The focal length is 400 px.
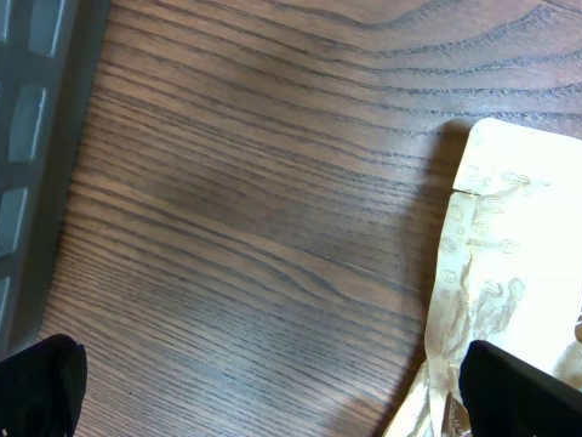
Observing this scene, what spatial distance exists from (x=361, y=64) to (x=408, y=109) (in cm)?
2.6

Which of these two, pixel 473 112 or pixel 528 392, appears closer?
pixel 528 392

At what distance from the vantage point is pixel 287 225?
0.576ft

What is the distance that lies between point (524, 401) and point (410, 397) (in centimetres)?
11.6

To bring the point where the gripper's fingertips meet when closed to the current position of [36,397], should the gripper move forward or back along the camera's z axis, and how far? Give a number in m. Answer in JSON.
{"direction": "back", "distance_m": 0.018}

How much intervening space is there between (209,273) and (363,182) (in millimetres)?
82

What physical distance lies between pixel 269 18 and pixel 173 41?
0.04 m

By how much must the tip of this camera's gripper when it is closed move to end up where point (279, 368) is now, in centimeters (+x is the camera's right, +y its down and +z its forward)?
(0.1, 3.8, 9.3)

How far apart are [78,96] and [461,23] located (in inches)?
6.27

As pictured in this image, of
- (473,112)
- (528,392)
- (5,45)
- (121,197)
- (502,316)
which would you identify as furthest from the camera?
(121,197)

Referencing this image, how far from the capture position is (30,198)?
142mm

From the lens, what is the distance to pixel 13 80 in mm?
113

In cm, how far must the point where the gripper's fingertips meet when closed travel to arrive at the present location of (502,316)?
8.3

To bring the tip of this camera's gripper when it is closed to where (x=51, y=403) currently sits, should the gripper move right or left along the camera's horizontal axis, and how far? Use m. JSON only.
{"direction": "left", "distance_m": 0.045}

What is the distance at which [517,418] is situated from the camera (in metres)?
0.08

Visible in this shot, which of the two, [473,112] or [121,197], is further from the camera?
[121,197]

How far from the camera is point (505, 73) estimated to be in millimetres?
156

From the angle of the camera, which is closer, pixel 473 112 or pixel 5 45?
pixel 5 45

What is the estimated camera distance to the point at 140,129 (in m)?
0.17

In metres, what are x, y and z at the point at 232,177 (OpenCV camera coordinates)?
(-0.026, -0.018, 0.175)

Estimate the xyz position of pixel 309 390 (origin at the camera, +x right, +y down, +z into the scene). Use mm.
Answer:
(9, 82, 188)

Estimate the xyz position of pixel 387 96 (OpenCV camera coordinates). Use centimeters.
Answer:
(3.9, -5.0, 16.2)

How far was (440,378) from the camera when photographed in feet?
0.50

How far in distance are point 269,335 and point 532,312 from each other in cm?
10.7

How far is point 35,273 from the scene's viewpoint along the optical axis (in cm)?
17.2

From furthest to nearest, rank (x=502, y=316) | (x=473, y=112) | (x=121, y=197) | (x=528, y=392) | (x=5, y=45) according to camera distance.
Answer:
(x=121, y=197), (x=473, y=112), (x=502, y=316), (x=5, y=45), (x=528, y=392)

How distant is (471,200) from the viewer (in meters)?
0.14
